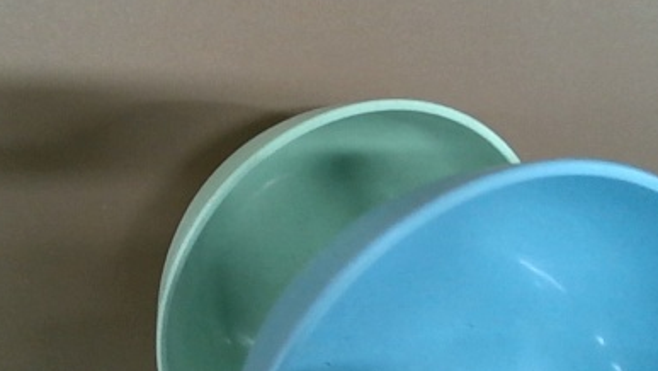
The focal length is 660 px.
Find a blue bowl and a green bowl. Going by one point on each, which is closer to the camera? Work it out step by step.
Blue bowl: pixel (538, 344), depth ≈ 17.7 cm
Green bowl: pixel (327, 165), depth ≈ 22.3 cm
Compare the depths: 17.7 < 22.3
Closer: blue bowl
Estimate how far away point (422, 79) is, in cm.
25.3
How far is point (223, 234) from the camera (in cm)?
22.4
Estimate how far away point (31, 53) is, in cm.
20.0
